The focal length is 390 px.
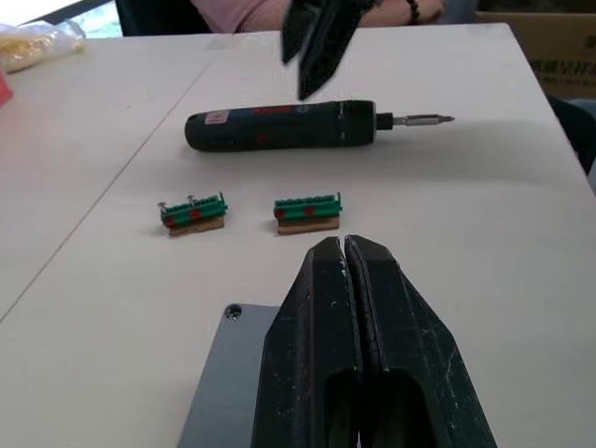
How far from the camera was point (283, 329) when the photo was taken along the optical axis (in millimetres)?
67

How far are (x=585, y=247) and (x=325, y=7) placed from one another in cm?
22.5

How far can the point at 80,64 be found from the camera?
23.31 inches

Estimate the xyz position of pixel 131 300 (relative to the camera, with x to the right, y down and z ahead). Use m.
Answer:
(-0.109, 0.050, 0.256)

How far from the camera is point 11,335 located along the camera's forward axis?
250 millimetres

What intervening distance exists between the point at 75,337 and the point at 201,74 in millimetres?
380

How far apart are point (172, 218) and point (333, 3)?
180 millimetres

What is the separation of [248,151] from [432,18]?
617mm

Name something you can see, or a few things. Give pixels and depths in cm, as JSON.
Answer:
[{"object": "lid", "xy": [217, 387], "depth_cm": 14.6}]

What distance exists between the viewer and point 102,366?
0.738 feet

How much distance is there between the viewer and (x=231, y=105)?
43.6 centimetres

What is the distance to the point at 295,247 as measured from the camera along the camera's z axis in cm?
27.1

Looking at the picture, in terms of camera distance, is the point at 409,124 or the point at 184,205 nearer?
the point at 184,205

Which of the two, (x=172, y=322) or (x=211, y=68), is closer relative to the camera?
(x=172, y=322)

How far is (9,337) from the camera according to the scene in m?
0.249

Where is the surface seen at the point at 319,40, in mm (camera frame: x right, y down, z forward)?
(14, -119, 250)

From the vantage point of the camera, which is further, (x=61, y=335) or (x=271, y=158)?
(x=271, y=158)

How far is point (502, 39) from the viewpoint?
1.679 ft
